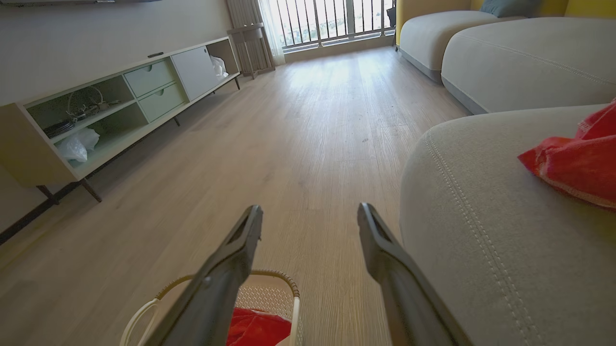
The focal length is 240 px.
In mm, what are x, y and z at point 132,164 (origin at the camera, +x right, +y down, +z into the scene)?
(-1054, -49, 1424)

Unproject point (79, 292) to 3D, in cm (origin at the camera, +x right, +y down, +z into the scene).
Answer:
(-69.2, 36.4, 69.8)

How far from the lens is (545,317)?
16.4 cm

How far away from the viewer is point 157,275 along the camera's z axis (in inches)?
27.27

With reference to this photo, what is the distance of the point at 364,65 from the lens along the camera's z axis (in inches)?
92.54

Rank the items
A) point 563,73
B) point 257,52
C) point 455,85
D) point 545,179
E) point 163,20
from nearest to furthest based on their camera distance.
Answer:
1. point 545,179
2. point 563,73
3. point 455,85
4. point 163,20
5. point 257,52

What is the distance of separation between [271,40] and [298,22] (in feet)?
1.76

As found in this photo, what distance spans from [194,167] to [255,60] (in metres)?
2.25

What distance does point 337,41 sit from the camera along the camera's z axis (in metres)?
3.27

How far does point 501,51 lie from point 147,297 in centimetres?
136.1

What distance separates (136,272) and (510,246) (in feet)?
2.96

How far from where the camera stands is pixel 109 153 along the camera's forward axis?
113.9 cm

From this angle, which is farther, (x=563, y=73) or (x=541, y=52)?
(x=541, y=52)

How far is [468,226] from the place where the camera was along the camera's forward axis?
0.837 feet

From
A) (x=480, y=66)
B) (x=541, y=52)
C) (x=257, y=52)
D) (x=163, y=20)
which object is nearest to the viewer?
(x=541, y=52)

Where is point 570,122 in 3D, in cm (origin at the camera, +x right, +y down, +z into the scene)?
(35.5, -6.8, 30.7)

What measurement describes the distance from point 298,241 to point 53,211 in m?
1.31

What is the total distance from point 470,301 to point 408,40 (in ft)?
7.29

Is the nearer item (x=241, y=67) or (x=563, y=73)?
(x=563, y=73)

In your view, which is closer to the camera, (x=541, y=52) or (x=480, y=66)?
(x=541, y=52)

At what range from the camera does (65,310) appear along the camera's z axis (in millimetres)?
653

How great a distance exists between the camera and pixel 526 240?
204 millimetres

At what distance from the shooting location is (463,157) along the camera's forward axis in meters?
0.32
